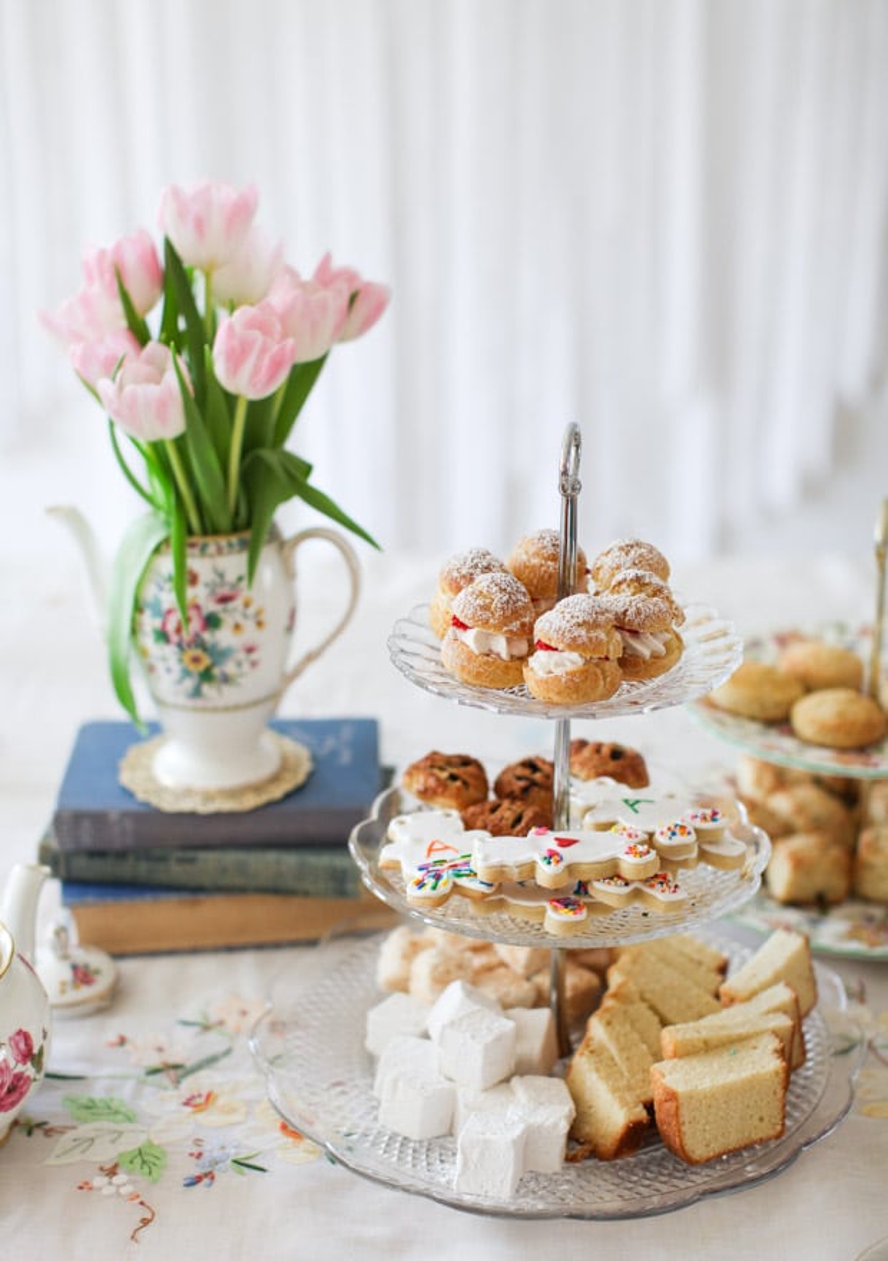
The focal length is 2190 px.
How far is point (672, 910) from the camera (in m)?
1.145
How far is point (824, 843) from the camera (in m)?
1.379
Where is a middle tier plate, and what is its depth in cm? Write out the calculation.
Location: (534, 932)
Endpoints: (365, 883), (746, 900)
Size in the image = sqrt((746 - 365)^2 + (900 - 883)^2) = 381 px
Physical size ≈ 20.2 cm
Distance = focal length * physical size / size in the image = 2190 * 20.2 / 381 = 116.1 cm
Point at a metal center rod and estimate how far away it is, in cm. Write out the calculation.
Location: (563, 725)
Endpoints: (559, 1052), (572, 424)
Size in the image = sqrt((572 - 559)^2 + (1052 - 424)^2) = 628 px
Physical size ≈ 33.1 cm
Distance = focal length * physical size / size in the image = 2190 * 33.1 / 628 = 115.4 cm
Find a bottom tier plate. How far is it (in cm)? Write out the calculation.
Location: (583, 1188)
Endpoints: (265, 1072), (828, 1132)
Size in the image = sqrt((828 - 265)^2 + (1132 - 1072)^2) = 566 px
Physical size ≈ 30.2 cm
Distance = focal length * physical size / size in the image = 2190 * 30.2 / 566 = 116.9 cm
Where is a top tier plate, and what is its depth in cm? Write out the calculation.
Location: (629, 699)
Endpoints: (403, 671), (738, 665)
Size in the image = sqrt((738 - 403)^2 + (671 - 665)^2) = 335 px
Physical size ≈ 17.7 cm
Distance = focal length * physical size / size in the image = 2190 * 17.7 / 335 = 115.7 cm
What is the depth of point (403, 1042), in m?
1.197
